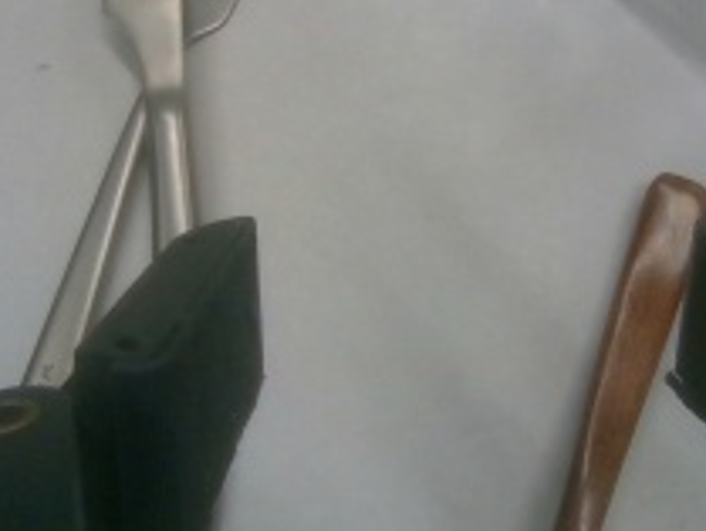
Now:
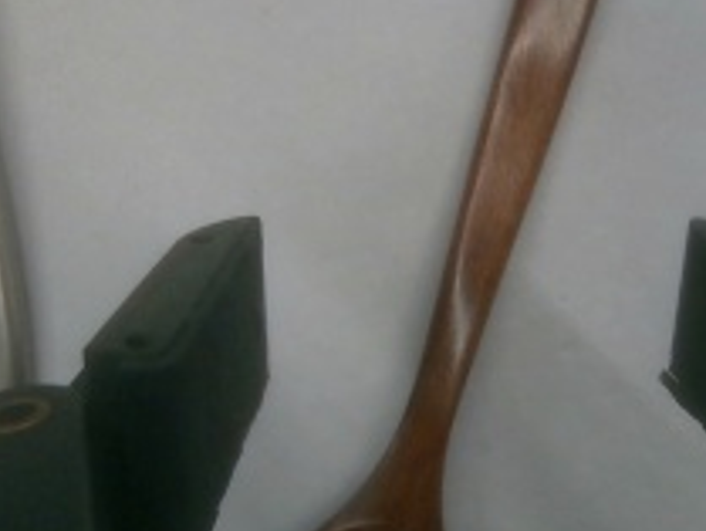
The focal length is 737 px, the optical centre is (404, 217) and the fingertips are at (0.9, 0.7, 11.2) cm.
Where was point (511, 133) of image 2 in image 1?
[633, 337]
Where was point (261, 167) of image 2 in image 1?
[417, 346]
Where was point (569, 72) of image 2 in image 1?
[680, 288]
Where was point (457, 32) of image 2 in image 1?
[586, 247]
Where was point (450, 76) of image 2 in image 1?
[580, 283]
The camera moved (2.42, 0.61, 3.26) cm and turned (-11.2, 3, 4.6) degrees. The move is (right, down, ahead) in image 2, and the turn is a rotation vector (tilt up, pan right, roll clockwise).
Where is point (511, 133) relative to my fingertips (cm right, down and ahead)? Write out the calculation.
In image 1: (633, 337)
Lens distortion: small
Without the rotation = (633, 337) rotated by (11.2, -3, -4.6) degrees = (592, 175)
Shift in x = 592 − 511 = 81 px
Pixels from centre = 592 − 404 = 188 px
Depth = (focal length × move right − pixels from centre × move ahead) ÷ shift = (737 × 2.42 − 188 × 3.26) ÷ 81 = (1783.54 − 612.88) ÷ 81 = 1170.66 ÷ 81 = 14.5 cm
Right of the camera = (x − centre x) × depth ÷ focal length = (511 − 404) × 14.5 ÷ 737 = 2.1 cm
Down from the camera = (y − centre y) × depth ÷ focal length = (133 − 217) × 14.5 ÷ 737 = -1.7 cm
Offset = (right, down, depth) − fingertips = (2.1, -1.7, 14.5) − (0.9, 0.7, 11.2) = (1.2, -2.4, 3.3) cm
Is that point where the fingertips would close? no
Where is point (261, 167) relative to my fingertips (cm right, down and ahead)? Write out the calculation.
In image 1: (417, 346)
Lens distortion: small
Without the rotation = (417, 346) rotated by (11.2, -3, -4.6) degrees = (383, 201)
Shift in x = 383 − 261 = 122 px
Pixels from centre = 383 − 404 = -21 px
Depth = (focal length × move right − pixels from centre × move ahead) ÷ shift = (737 × 2.42 − (-21) × 3.26) ÷ 122 = (1783.54 − (-68.46)) ÷ 122 = 1852 ÷ 122 = 15.2 cm
Right of the camera = (x − centre x) × depth ÷ focal length = (261 − 404) × 15.2 ÷ 737 = -2.9 cm
Down from the camera = (y − centre y) × depth ÷ focal length = (167 − 217) × 15.2 ÷ 737 = -1.0 cm
Offset = (right, down, depth) − fingertips = (-2.9, -1.0, 15.2) − (0.9, 0.7, 11.2) = (-3.8, -1.7, 4.0) cm
Is that point where the fingertips would close? no
